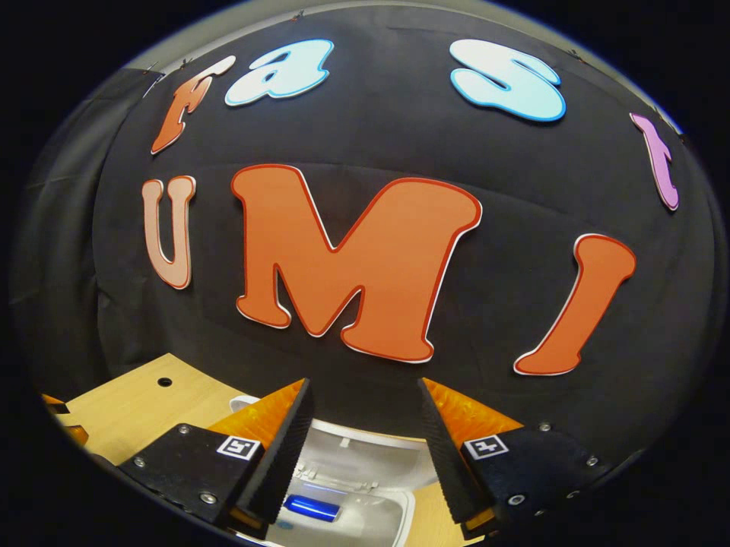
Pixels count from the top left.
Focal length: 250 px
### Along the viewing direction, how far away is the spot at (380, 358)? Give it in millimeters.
approximately 338 mm

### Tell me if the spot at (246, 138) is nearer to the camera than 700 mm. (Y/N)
Y

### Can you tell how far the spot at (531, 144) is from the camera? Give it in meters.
approximately 0.203 m

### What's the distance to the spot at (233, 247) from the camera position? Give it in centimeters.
approximately 33.9 cm

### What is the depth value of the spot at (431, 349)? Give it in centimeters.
approximately 31.3 cm

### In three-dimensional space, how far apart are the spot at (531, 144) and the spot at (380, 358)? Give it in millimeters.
approximately 389 mm

